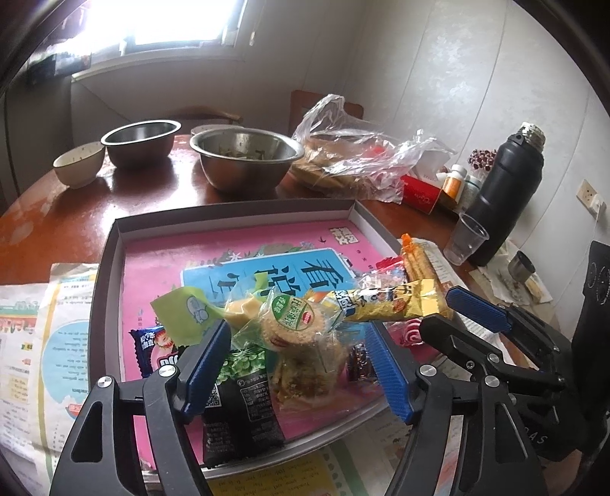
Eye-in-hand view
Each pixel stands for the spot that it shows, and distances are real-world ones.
**Question:** Please compute the straight-line distance between the spot at (329, 352) and the spot at (438, 112). Tell me briefly.
**Answer:** They're about 102.0 cm apart.

**Question:** Is the spot at (335, 448) nearer than 20 cm to the camera or not? Return a boolean.
**Answer:** True

**Question:** Work out which of the spot at (194, 179) and the spot at (199, 73) is closer to the camera. Tell me briefly.
**Answer:** The closer one is the spot at (194, 179).

